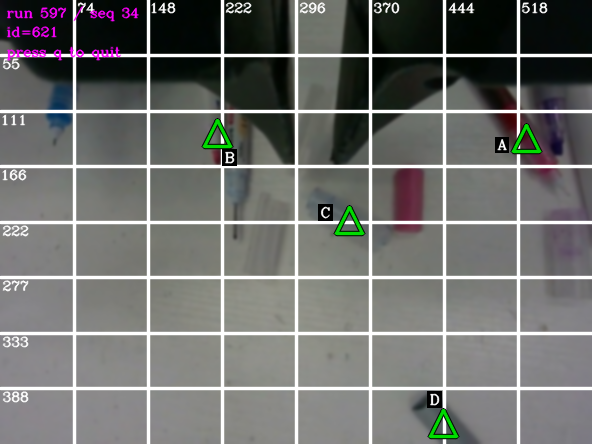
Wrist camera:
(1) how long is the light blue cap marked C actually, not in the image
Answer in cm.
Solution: About 4.5 cm.
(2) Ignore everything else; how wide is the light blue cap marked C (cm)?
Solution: About 1.6 cm.
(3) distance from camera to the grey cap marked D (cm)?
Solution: About 15.1 cm.
